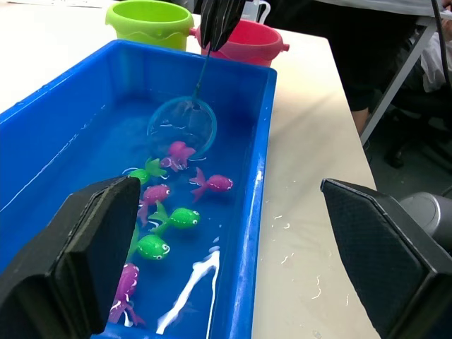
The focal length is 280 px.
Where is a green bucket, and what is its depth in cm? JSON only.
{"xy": [162, 24], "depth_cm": 33.6}
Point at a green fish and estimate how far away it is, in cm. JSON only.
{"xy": [184, 218], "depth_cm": 21.3}
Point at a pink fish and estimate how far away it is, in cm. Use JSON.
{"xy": [217, 183], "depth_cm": 24.6}
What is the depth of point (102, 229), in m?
0.063
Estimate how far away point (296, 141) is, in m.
0.363
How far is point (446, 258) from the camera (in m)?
0.057
